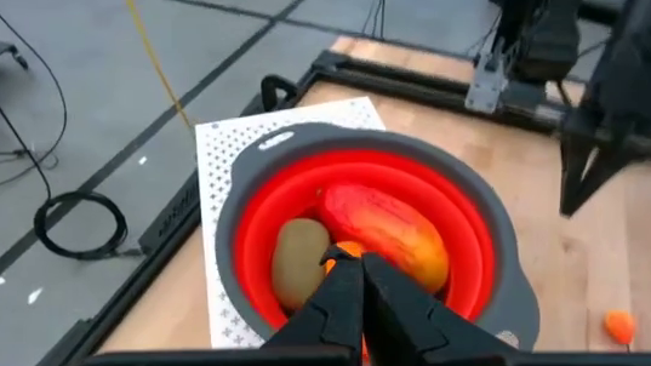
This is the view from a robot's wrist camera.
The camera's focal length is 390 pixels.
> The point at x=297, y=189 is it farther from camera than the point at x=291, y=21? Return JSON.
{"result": false}
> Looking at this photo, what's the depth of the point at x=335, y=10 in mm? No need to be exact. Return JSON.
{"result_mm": 2869}
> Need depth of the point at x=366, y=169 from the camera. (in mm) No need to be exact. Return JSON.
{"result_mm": 341}
